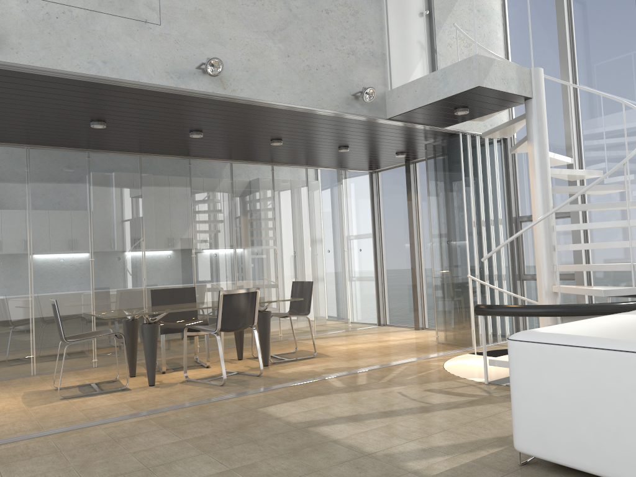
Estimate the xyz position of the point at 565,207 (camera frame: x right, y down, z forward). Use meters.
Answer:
(2.50, -0.31, 5.57)

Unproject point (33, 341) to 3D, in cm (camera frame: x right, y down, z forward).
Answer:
(-332, 120, 643)

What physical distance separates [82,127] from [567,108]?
220 inches

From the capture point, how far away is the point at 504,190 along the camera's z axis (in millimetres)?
7340

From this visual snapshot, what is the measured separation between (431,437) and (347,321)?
219 inches

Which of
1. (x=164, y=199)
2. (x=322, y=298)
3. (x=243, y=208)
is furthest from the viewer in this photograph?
(x=322, y=298)

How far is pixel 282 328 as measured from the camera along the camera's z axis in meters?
8.32

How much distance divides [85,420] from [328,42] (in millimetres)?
4189

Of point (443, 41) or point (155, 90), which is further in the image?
point (443, 41)

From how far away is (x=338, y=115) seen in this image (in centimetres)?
583

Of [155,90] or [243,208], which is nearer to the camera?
[155,90]

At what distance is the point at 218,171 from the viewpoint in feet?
26.0

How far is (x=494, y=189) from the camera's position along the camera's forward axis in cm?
725

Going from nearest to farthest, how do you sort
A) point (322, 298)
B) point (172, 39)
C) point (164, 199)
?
point (172, 39), point (164, 199), point (322, 298)

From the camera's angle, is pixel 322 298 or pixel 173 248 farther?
pixel 322 298

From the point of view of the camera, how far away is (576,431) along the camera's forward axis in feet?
8.65

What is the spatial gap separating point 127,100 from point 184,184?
2.63 metres

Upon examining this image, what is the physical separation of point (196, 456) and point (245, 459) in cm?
32

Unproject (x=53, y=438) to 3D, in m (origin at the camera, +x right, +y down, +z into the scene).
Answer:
(-1.87, 1.41, 3.89)

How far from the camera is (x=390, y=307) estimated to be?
371 inches

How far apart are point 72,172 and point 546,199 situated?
17.9ft

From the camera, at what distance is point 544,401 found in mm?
2770

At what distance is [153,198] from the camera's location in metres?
7.35
